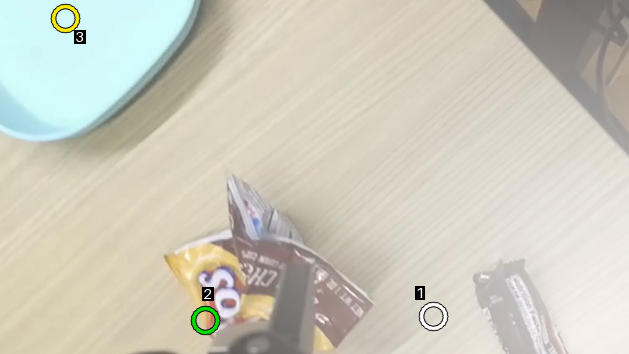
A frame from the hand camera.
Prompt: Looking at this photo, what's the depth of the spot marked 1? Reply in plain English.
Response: I'd say 0.362 meters.

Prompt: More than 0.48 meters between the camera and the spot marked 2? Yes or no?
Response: No.

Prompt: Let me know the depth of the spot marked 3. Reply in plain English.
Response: It's about 0.452 meters away.

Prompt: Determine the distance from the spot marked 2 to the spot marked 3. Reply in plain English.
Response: Just about 0.243 meters.

